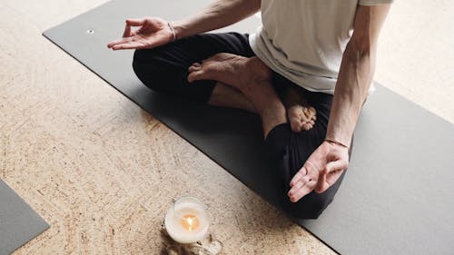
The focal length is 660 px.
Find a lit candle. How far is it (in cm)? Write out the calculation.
Location: (187, 220)
Opposite edges: (186, 242), (187, 196)
Size in the image = sqrt((187 - 186)^2 + (242 - 196)^2) = 46 px
Real size: about 9.0 cm
Distance from the camera = focal length * real size / size in the image = 660 * 9.0 / 46 = 129.1 cm
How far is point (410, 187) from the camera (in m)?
1.464
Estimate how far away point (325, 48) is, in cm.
138.5
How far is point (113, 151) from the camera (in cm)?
149.6
